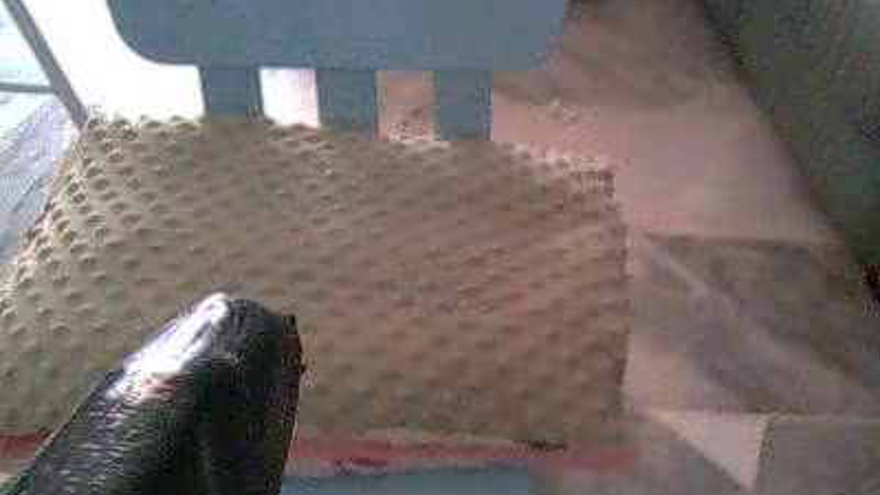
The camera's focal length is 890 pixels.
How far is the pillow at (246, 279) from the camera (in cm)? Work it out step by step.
Physical size ≈ 41.7 cm
Endpoints: (2, 277), (625, 284)
Size in pixels = √((625 - 2)² + (284 - 277)²) = 623 px
Distance = focal length × physical size / size in pixels = 890 × 41.7 / 623 = 59.6 cm
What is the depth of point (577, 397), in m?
0.55
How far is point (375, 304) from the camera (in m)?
0.57
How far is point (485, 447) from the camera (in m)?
0.56
